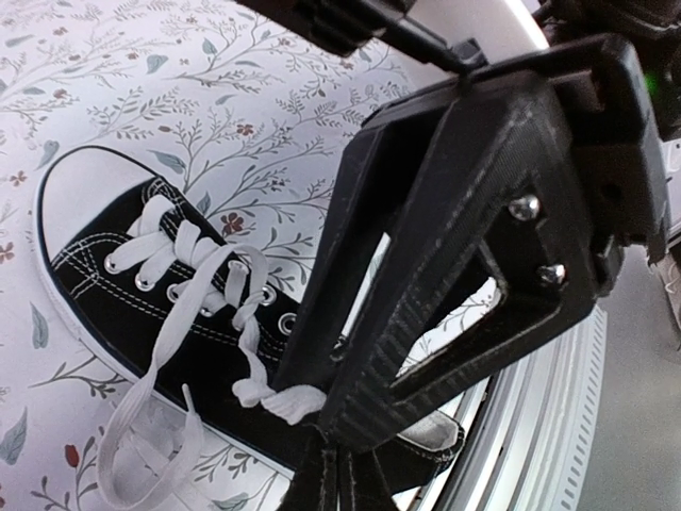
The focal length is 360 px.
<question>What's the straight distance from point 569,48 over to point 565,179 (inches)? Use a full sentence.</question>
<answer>The distance separating point 569,48 and point 565,179 is roughly 1.2 in.</answer>
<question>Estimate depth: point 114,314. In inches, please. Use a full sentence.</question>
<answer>Looking through the camera, point 114,314 is about 5.5 in away.</answer>
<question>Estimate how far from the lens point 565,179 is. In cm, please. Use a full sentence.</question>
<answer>The z-distance from the camera to point 565,179 is 7.4 cm.</answer>
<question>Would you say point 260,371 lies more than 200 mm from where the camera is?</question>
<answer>no</answer>
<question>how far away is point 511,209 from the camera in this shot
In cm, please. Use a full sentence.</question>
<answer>Point 511,209 appears at a camera distance of 7.6 cm.</answer>
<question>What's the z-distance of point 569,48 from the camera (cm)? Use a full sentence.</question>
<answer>Measured from the camera, point 569,48 is 6.3 cm away.</answer>
